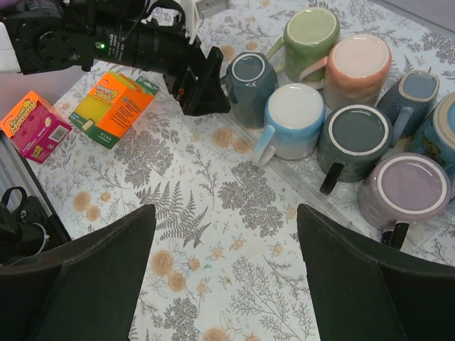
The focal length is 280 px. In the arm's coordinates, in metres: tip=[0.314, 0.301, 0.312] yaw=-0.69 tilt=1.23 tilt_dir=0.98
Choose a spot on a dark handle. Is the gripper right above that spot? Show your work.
Dark handle: pixel (330, 180)
Where the gripper would land: (280, 250)
Offset right in the picture ≈ 0.078 m
Offset up in the picture ≈ 0.084 m
Picture right, in the arm's axes = (cos(yaw), sin(yaw)) = (cos(-0.69), sin(-0.69)) = (0.771, -0.637)
Picture up, in the arm's axes = (-sin(yaw), cos(yaw)) = (0.637, 0.771)
Move = offset right * picture right + offset up * picture up = 0.078 * (0.771, -0.637) + 0.084 * (0.637, 0.771) = (0.114, 0.015) m
Target = tip + move = (0.314, 0.301) + (0.114, 0.015) = (0.428, 0.316) m
Distance to move = sqrt(0.114^2 + 0.015^2) = 0.115 m
Lined up (within 0.02 m)? 0.115 >= 0.02, so no
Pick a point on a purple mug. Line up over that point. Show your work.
Purple mug: pixel (407, 191)
Where the gripper would land: (280, 250)
Offset right in the picture ≈ 0.157 m
Offset up in the picture ≈ 0.055 m
Picture right, in the arm's axes = (cos(yaw), sin(yaw)) = (cos(-0.69), sin(-0.69)) = (0.771, -0.637)
Picture up, in the arm's axes = (-sin(yaw), cos(yaw)) = (0.637, 0.771)
Move = offset right * picture right + offset up * picture up = 0.157 * (0.771, -0.637) + 0.055 * (0.637, 0.771) = (0.156, -0.058) m
Target = tip + move = (0.314, 0.301) + (0.156, -0.058) = (0.470, 0.243) m
Distance to move = sqrt(0.156^2 + (-0.058)^2) = 0.166 m
Lined up before the move (within 0.02 m)? 0.166 >= 0.02, so no
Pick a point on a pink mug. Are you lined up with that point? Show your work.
Pink mug: pixel (357, 64)
Where the gripper would land: (280, 250)
Offset right in the picture ≈ 0.128 m
Offset up in the picture ≈ 0.233 m
Picture right, in the arm's axes = (cos(yaw), sin(yaw)) = (cos(-0.69), sin(-0.69)) = (0.771, -0.637)
Picture up, in the arm's axes = (-sin(yaw), cos(yaw)) = (0.637, 0.771)
Move = offset right * picture right + offset up * picture up = 0.128 * (0.771, -0.637) + 0.233 * (0.637, 0.771) = (0.247, 0.098) m
Target = tip + move = (0.314, 0.301) + (0.247, 0.098) = (0.561, 0.399) m
Distance to move = sqrt(0.247^2 + 0.098^2) = 0.266 m
Lined up (within 0.02 m)? 0.266 >= 0.02, so no
